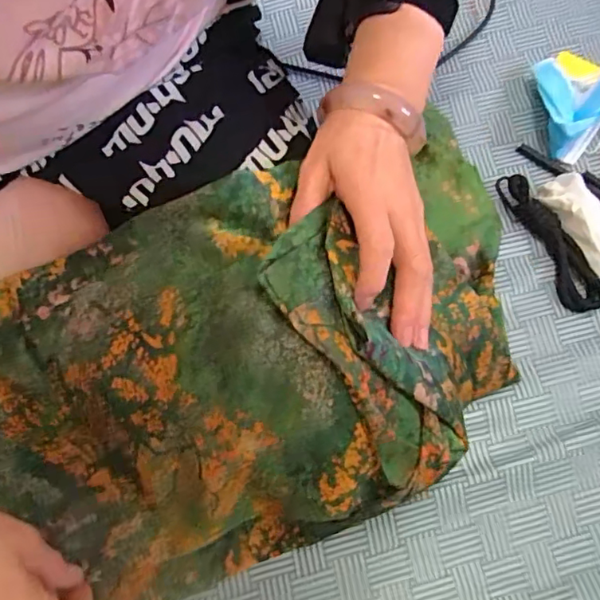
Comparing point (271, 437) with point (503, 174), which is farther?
point (503, 174)

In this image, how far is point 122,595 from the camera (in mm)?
394

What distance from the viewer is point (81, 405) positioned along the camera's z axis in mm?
379

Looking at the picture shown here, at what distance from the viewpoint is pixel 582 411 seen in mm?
466

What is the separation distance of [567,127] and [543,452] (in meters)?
0.288

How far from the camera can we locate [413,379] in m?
0.330

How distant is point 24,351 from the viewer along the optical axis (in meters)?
0.387

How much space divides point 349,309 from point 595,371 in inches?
10.76

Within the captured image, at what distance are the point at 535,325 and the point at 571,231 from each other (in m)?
0.092

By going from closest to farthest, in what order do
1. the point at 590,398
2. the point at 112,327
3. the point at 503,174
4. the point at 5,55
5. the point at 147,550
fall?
the point at 5,55 → the point at 112,327 → the point at 147,550 → the point at 590,398 → the point at 503,174

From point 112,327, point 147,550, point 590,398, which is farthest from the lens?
point 590,398

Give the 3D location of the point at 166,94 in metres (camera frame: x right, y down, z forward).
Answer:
(-0.100, -0.152, 0.410)

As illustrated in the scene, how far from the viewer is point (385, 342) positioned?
32.4cm

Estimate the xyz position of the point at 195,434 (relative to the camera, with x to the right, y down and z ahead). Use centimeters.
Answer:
(-6.7, 8.7, 34.9)

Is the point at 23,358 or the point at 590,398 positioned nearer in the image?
the point at 23,358

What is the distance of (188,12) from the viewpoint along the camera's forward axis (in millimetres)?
328

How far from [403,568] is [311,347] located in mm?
215

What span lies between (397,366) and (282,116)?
0.208m

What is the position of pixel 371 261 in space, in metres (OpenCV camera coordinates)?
(0.041, -0.022, 0.323)

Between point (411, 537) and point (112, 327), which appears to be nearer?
point (112, 327)

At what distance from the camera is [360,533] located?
421mm

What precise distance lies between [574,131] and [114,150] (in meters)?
0.400

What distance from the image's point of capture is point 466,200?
0.497 metres
